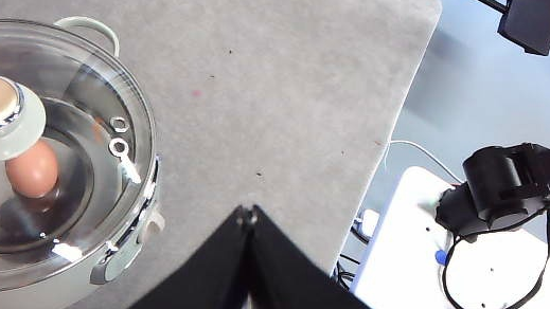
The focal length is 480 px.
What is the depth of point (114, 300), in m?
0.475
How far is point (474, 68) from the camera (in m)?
2.024
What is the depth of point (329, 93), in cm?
67.9
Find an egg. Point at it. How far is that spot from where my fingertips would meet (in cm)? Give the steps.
Where the fingertips would meet: at (246, 221), depth ≈ 13.3 cm
Egg: at (33, 170), depth ≈ 44.4 cm
Forward = object depth − fingertip depth = 44.4 − 13.3 = 31.1 cm
Right of the fingertips ≈ -19.6 cm
Down from the fingertips ≈ 1.6 cm
Total distance = √(forward² + right² + down²) = √(31.1² + (-19.6)² + 1.6²) = 36.8 cm
